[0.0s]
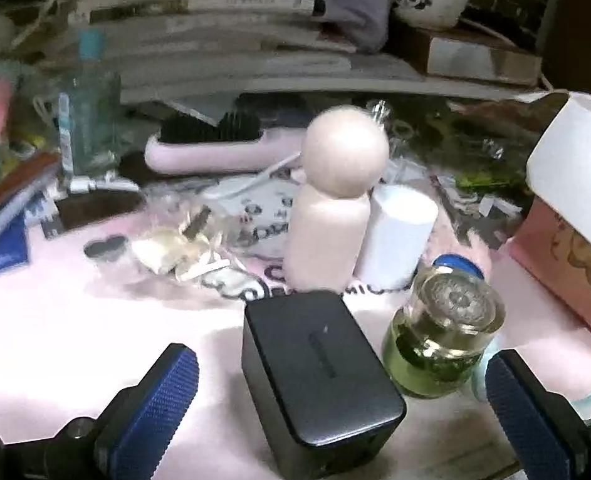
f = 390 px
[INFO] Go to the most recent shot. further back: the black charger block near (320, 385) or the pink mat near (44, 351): The pink mat.
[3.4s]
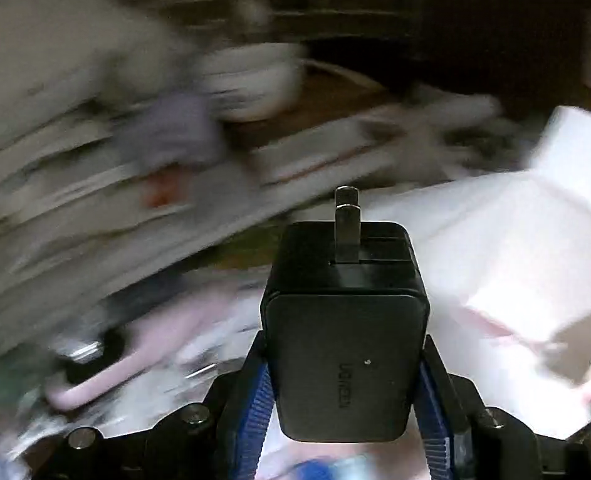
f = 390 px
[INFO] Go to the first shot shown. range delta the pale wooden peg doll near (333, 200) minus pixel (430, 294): 2.5 cm.
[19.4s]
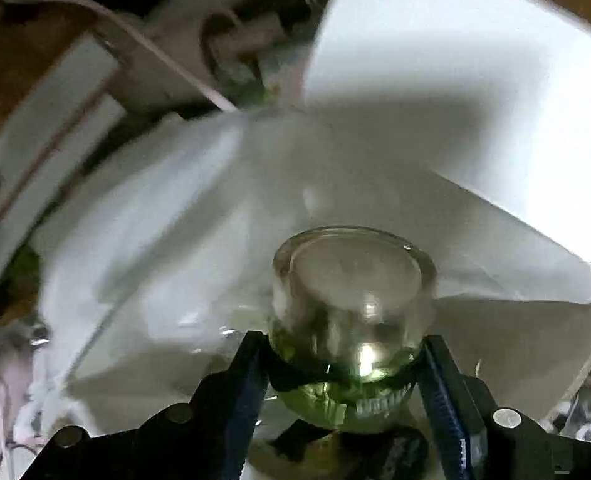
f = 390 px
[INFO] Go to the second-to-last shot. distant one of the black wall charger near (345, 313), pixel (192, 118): Pixel (192, 118).
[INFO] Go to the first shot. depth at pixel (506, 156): 29.3 cm.
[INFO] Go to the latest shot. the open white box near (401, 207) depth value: 15.9 cm.
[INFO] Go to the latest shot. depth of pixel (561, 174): 10.3 cm.
